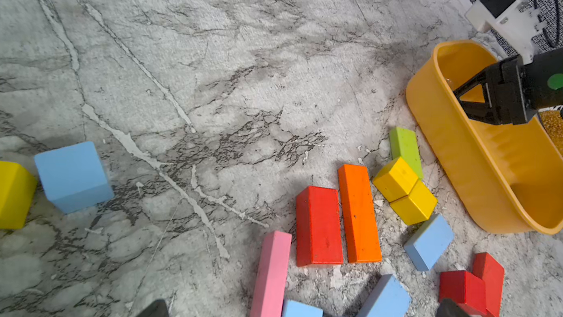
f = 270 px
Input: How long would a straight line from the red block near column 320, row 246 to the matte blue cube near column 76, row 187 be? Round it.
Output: 16 centimetres
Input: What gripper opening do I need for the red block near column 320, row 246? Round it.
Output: 4 centimetres
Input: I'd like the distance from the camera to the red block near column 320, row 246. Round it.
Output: 21 centimetres
